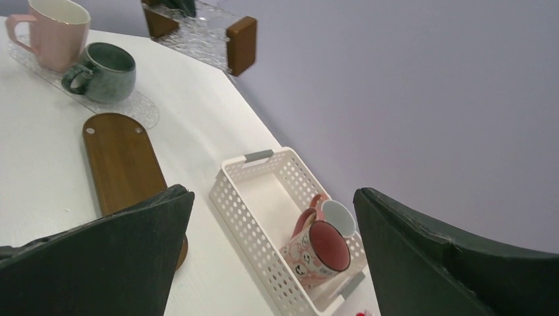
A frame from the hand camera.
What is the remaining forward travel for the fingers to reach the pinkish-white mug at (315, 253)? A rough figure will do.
3 inches
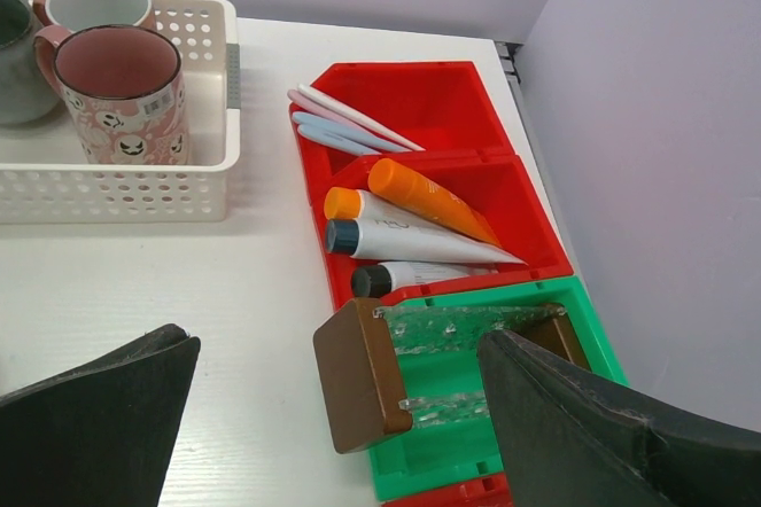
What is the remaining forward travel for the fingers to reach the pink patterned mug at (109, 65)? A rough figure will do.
10 inches
